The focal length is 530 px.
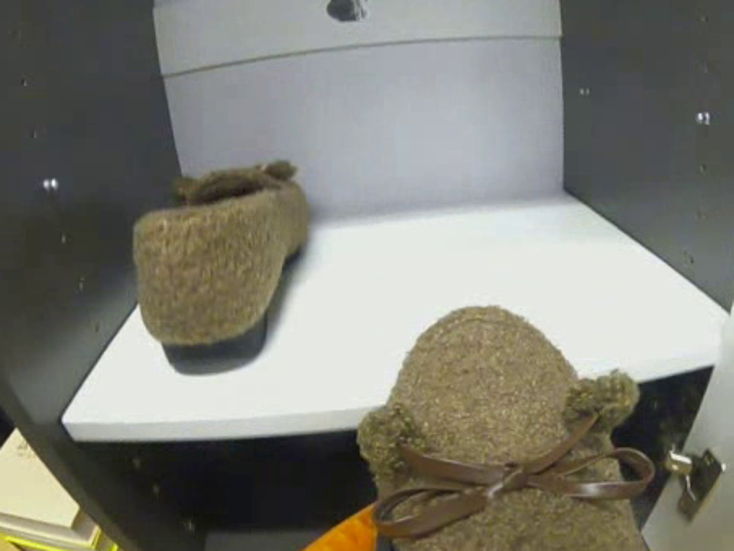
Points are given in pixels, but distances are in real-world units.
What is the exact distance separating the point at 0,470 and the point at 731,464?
1.951ft

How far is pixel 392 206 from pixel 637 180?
0.695 feet

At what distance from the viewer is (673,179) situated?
0.264 meters

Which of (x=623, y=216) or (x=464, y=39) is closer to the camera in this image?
(x=623, y=216)

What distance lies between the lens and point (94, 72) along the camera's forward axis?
0.897 ft

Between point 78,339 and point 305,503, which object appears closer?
point 78,339

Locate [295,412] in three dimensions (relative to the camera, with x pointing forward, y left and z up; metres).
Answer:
(0.203, 0.029, -0.062)

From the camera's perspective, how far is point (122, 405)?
0.701ft

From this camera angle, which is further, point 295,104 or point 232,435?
point 295,104

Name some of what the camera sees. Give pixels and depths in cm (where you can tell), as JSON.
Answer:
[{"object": "open shoe cabinet", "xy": [28, 106], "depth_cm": 20.6}, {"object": "small flat box", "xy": [52, 519], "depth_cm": 34.8}, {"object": "brown fuzzy shoe", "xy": [506, 446]}, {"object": "door hinge", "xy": [695, 474], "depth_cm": 22.4}]

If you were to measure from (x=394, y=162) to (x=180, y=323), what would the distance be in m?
0.282

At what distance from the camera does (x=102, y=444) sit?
0.791ft

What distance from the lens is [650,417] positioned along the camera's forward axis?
11.05 inches

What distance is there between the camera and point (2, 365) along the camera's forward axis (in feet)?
0.579

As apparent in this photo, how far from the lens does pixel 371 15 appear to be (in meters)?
0.380

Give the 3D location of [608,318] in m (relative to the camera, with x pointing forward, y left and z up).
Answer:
(0.240, -0.118, -0.024)

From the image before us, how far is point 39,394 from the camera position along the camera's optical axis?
0.197 m

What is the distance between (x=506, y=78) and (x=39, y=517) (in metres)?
0.588
